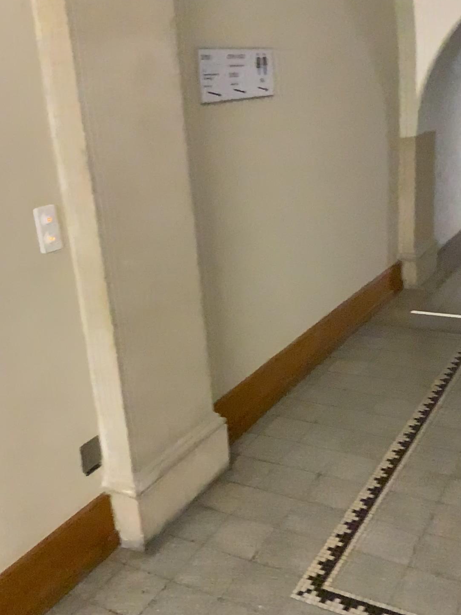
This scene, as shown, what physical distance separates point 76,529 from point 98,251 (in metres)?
0.98

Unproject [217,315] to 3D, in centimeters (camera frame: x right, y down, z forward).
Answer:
(-6, 4, 311)

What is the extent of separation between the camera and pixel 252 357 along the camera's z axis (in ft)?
11.2

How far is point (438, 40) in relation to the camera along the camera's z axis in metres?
4.62

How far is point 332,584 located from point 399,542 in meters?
0.32

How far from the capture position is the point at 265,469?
2959 millimetres

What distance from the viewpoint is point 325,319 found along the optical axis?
4117mm

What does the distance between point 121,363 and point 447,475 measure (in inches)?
56.1

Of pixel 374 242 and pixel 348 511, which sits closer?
pixel 348 511

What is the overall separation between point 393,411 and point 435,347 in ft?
2.92

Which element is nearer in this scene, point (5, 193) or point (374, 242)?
point (5, 193)

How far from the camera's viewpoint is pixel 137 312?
2.39 metres

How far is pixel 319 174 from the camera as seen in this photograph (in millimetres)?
3881

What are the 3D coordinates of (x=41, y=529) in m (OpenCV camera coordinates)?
(-0.62, 0.73, 2.25)

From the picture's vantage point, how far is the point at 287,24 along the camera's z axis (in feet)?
11.1

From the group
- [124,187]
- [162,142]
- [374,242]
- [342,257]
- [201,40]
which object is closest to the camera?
[124,187]

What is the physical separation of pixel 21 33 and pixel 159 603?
1816 mm

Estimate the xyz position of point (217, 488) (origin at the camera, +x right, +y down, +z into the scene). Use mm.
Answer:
(-55, 756, 2838)

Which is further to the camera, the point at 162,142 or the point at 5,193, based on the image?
the point at 162,142

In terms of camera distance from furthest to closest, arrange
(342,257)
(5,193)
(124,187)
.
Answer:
(342,257)
(124,187)
(5,193)

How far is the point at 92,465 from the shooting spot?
244 cm

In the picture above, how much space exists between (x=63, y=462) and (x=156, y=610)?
57 centimetres

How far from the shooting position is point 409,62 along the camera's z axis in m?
4.72
